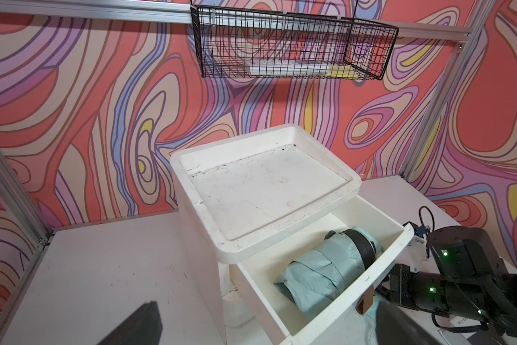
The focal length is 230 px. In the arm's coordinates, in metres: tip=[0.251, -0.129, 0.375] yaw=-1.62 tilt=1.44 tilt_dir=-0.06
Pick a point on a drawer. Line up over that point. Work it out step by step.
Drawer: pixel (297, 336)
Where the gripper would land: below the image
Offset right in the image ≈ 0.040 m
Offset up in the image ≈ 0.058 m
Image right, in the arm's axes = (cos(yaw), sin(yaw)) = (cos(-1.62), sin(-1.62)) = (-0.049, -0.999)
Image up, in the arm's axes = (-sin(yaw), cos(yaw)) = (0.999, -0.049)
Move = offset right · image right + offset up · image up = 0.040 · (-0.049, -0.999) + 0.058 · (0.999, -0.049) = (0.056, -0.043) m
Target = tip + move = (0.251, -0.129) + (0.056, -0.043) = (0.307, -0.172) m
Length of the move = √(0.056² + (-0.043)²) = 0.071 m
Lined up already (within 0.02 m)? 0.071 ≥ 0.02, so no
